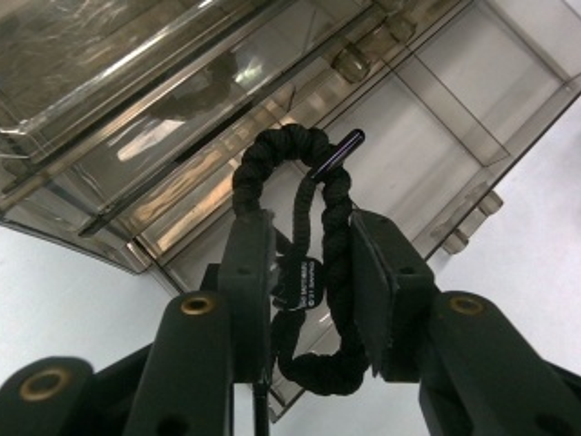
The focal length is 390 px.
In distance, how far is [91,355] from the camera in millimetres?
150

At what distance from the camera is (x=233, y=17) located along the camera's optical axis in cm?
7.7

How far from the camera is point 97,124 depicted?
2.67 inches

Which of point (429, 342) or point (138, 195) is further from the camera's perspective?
point (138, 195)

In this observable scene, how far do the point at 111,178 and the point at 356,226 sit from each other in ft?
0.18

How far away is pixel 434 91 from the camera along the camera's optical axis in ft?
0.67

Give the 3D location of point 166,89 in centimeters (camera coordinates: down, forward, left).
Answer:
(-2.5, 7.4, 2.4)

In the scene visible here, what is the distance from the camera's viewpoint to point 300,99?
0.472ft

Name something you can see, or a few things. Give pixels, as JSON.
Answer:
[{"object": "small dark glossy bar", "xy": [338, 151]}, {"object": "smoky clear plastic box", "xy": [69, 109]}]

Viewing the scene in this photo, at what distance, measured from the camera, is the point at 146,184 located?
0.327 feet

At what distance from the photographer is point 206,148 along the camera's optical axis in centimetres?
10.5

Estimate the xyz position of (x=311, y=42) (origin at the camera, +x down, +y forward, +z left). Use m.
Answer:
(-0.049, 0.110, -0.006)

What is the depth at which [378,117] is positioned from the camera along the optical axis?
0.20m

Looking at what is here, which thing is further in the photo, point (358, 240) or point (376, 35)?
point (376, 35)

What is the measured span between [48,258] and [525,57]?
0.844 ft

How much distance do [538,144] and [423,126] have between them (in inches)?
2.43

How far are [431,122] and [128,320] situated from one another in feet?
0.55

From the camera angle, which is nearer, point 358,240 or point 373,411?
point 358,240
